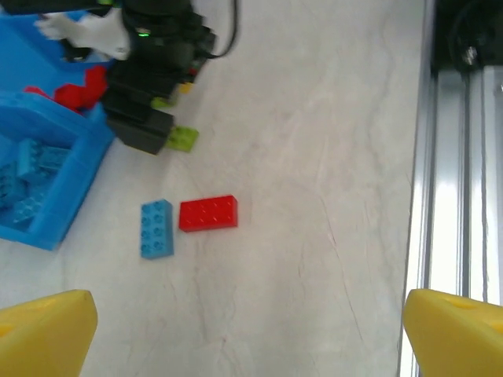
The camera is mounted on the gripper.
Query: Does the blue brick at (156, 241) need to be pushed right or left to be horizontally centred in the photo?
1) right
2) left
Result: 1)
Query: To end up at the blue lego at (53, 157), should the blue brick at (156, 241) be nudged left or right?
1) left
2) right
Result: 1)
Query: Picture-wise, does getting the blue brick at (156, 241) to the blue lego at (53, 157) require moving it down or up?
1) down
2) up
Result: 2)
